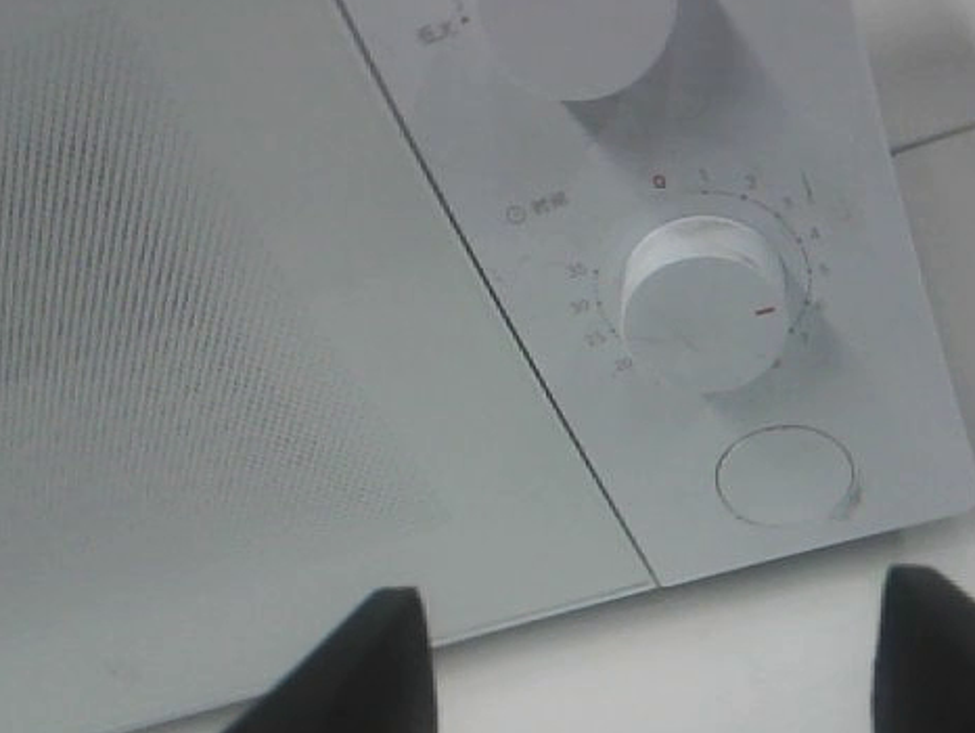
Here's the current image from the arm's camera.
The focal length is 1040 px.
Q: Quick check: width of the button? Use centimetres. Return JSON.
A: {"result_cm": 3.5}
Q: What is the distance between the camera and the button? Use centimetres. Return JSON.
A: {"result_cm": 26.6}
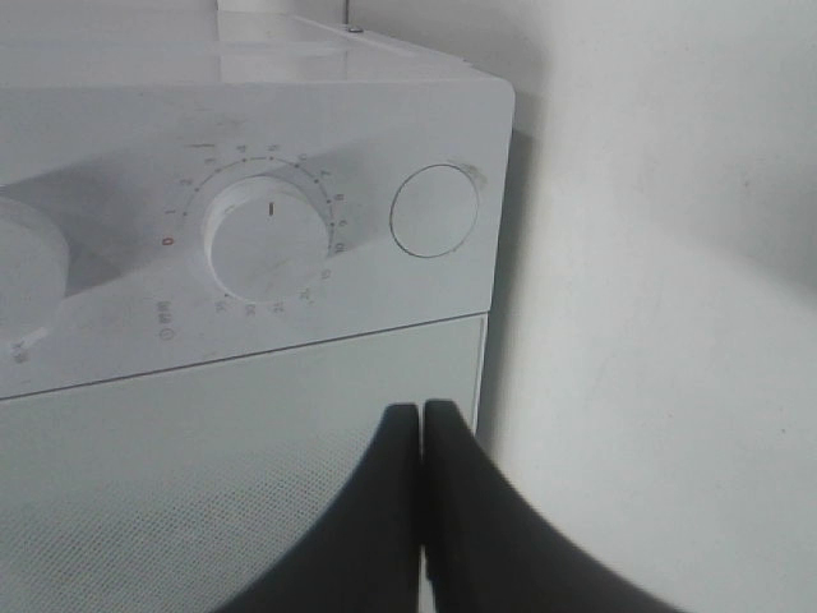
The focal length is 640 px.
Q: Quick check: width of the round button? Use centimetres. Return JSON.
A: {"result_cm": 3.4}
Q: What is the distance between the camera and the round button? Use centimetres. Return JSON.
A: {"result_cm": 22.8}
